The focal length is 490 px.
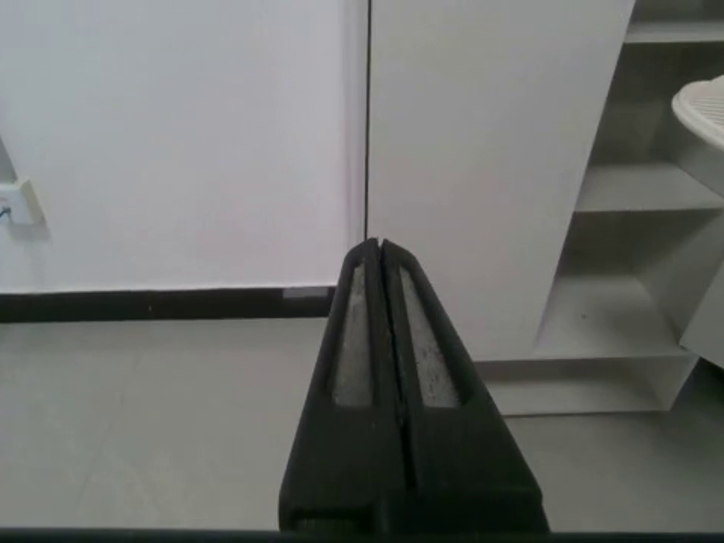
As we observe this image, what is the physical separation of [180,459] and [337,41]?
0.611 meters

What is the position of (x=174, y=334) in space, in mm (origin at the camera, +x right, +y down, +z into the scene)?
(-333, 110, 844)

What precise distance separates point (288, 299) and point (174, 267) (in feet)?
0.665

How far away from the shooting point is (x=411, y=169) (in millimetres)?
498

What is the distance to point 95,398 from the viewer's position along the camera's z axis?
0.740 metres

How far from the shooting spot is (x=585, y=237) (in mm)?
850

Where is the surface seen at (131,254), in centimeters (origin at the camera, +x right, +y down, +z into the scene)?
(-38.7, -2.9, 80.0)

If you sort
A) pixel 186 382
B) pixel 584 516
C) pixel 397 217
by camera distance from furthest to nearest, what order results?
1. pixel 186 382
2. pixel 584 516
3. pixel 397 217

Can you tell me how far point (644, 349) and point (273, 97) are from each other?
0.621 m

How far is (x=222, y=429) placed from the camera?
71.1cm

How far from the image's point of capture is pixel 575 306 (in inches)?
29.31

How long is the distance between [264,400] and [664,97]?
72.7cm

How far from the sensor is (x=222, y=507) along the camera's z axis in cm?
62.2

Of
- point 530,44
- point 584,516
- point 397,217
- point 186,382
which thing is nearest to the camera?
point 530,44

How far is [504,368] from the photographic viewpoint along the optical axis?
803 millimetres

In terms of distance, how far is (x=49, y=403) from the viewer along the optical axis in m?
0.730

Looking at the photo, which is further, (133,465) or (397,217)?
(133,465)

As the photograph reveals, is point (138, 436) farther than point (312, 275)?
No

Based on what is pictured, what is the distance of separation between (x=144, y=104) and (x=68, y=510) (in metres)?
0.557

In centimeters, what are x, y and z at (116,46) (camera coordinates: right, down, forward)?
(-32.8, -30.1, 63.7)

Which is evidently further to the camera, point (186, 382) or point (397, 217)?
point (186, 382)

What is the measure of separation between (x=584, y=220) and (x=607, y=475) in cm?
39.8

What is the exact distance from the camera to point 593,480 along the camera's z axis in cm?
68.1
